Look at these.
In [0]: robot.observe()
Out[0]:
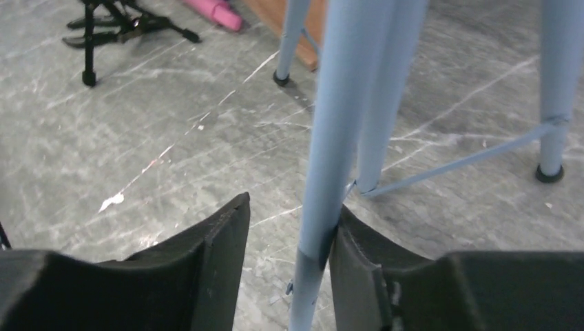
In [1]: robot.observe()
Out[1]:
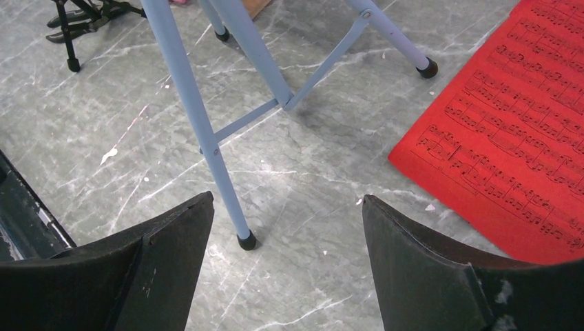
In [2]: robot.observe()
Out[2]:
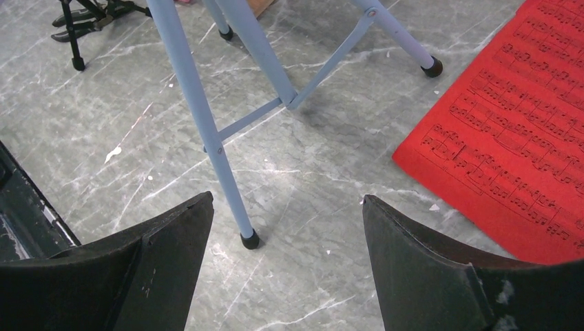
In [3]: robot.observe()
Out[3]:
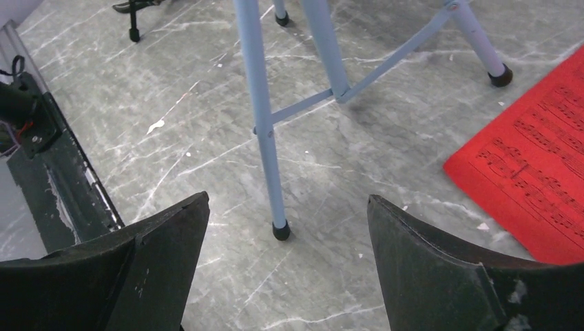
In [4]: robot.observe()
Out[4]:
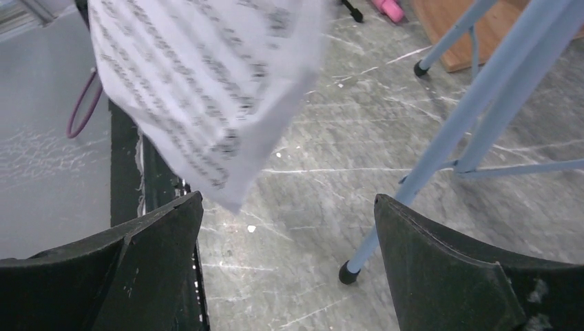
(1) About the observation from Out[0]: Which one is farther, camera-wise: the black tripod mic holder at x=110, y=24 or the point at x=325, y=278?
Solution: The black tripod mic holder at x=110, y=24.
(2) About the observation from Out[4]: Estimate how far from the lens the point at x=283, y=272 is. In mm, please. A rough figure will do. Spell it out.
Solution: Three hundred forty-five millimetres.
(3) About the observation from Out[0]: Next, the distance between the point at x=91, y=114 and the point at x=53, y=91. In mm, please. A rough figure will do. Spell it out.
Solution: Eighty-nine millimetres.
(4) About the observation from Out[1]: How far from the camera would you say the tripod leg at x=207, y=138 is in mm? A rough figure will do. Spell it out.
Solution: Two hundred twenty-four millimetres.
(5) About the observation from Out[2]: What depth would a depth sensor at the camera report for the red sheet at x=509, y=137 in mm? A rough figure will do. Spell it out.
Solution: Three hundred fourteen millimetres.
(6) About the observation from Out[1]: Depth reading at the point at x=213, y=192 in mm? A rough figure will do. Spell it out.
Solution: Three hundred eighty-six millimetres.
